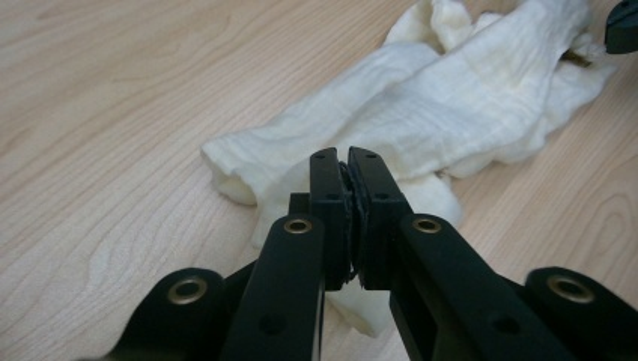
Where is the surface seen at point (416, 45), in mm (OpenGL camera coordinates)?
(55, 77, -185)

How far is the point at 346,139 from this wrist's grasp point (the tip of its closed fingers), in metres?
0.036

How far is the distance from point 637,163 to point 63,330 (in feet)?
0.980

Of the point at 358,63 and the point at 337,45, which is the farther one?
the point at 337,45

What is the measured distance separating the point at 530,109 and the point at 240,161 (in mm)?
137

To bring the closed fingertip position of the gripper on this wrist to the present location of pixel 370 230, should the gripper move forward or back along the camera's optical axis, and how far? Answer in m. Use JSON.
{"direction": "back", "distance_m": 0.028}

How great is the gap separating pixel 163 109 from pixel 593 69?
0.831ft

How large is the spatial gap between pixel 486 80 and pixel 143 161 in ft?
0.546

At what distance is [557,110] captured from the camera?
0.185 metres

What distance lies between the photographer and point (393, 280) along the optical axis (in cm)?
8.1

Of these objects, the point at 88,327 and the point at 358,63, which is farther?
the point at 358,63

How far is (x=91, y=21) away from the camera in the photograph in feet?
0.601

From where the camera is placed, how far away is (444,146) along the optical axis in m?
0.129

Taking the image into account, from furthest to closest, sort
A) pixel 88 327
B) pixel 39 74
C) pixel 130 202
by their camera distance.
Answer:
pixel 39 74 > pixel 130 202 > pixel 88 327

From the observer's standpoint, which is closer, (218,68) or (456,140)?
(456,140)

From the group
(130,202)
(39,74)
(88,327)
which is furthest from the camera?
(39,74)

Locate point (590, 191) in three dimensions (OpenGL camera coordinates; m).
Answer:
(0.149, -0.006, -0.178)

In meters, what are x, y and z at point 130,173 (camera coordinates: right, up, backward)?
(-0.087, 0.003, -0.149)

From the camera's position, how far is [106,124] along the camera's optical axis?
158 mm

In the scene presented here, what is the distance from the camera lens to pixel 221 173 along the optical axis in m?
0.143

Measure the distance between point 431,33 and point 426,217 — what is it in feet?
0.536

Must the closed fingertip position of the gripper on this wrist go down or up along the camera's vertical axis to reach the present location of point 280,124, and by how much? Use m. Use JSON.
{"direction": "up", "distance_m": 0.030}

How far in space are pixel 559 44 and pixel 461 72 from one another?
0.073 m

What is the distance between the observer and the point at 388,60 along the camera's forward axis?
176 millimetres

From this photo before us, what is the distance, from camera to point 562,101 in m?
0.187

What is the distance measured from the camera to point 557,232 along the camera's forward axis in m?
0.165

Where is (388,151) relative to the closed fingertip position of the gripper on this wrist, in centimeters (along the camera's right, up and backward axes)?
(1.8, 1.4, -1.7)
